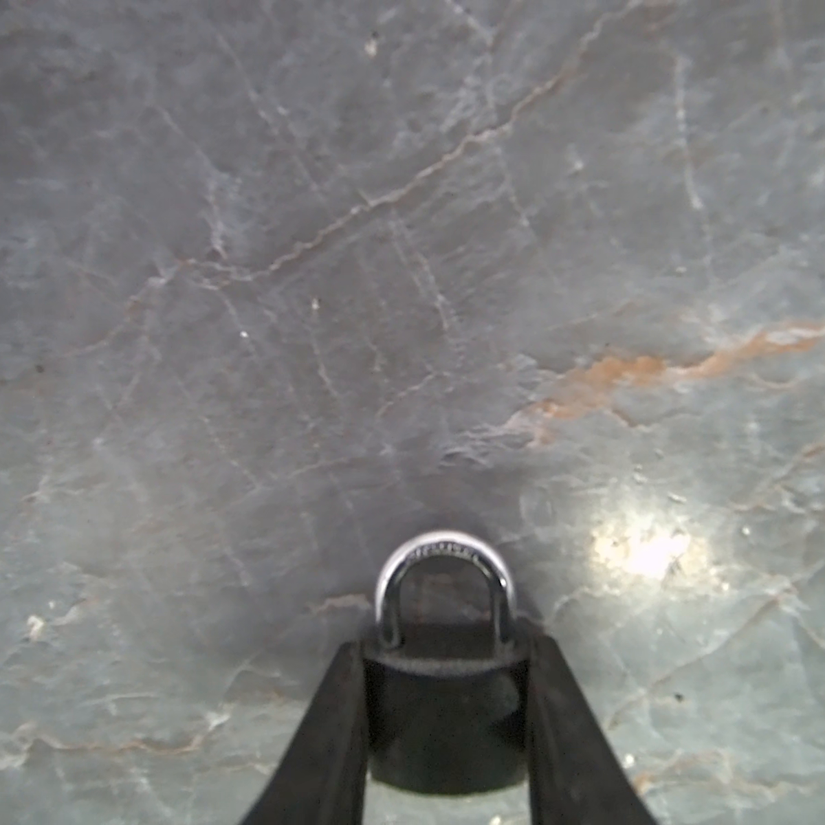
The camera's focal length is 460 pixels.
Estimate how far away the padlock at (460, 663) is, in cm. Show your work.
Actual size ≈ 3.0 cm
Edge pixels: (365, 663), (526, 663)
Apparent size = 526 − 365 = 161 px
Distance = focal length × actual size / apparent size = 460 × 3.0 / 161 = 8.6 cm
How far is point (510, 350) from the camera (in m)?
0.084
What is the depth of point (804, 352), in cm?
8.2
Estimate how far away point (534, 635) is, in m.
0.095
